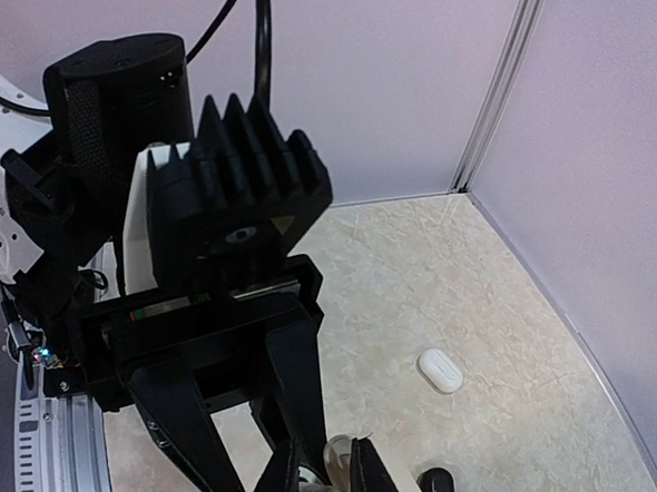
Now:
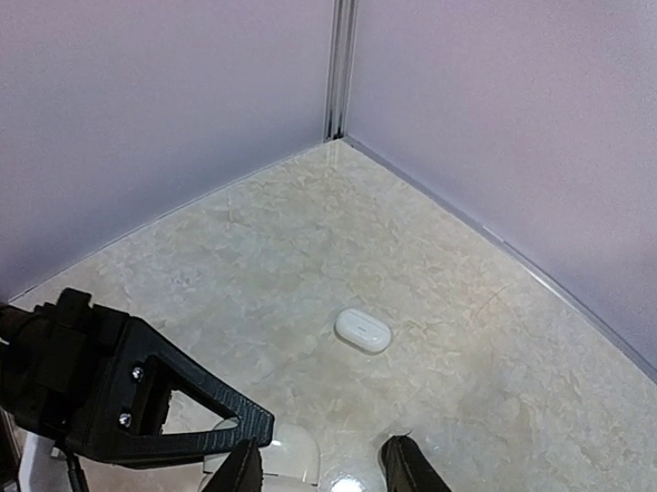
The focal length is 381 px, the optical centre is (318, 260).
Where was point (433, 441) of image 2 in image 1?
[465, 483]
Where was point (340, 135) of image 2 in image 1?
[464, 190]
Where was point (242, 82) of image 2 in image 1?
[397, 118]
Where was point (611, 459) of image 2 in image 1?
out of view
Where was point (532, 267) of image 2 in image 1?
[595, 364]
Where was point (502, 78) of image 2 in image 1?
[623, 188]
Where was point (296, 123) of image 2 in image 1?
[431, 167]
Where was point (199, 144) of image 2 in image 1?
[344, 160]
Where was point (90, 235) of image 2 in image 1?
hidden
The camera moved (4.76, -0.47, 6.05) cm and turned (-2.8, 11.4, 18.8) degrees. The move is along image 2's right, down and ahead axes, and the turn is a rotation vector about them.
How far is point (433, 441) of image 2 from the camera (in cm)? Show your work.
Same point in image 1: (465, 483)
Lens distortion: too large to triangulate
Estimated depth ≈ 36.0 cm
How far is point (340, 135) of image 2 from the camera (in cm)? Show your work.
Same point in image 1: (464, 190)
Lens distortion: too large to triangulate
Estimated depth ≈ 77.6 cm
